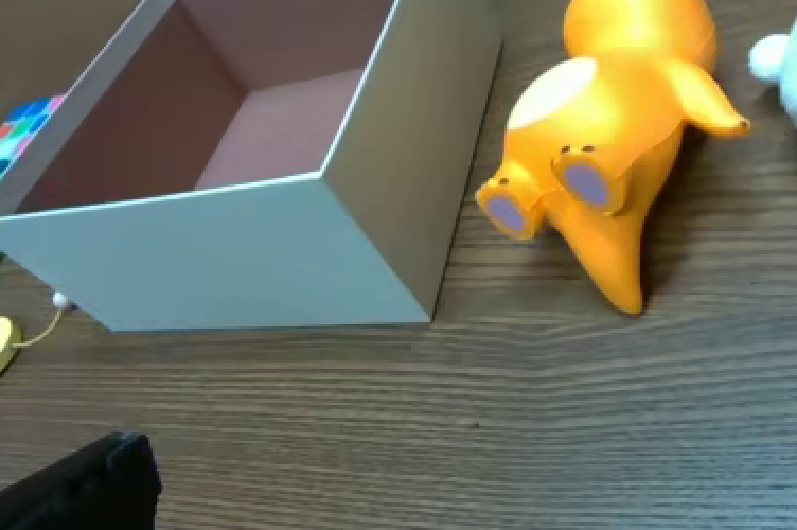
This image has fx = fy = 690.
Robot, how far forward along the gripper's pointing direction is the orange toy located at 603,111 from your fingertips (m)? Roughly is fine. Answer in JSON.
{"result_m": 0.15}
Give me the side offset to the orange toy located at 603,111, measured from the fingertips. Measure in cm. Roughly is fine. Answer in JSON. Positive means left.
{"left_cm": -4}
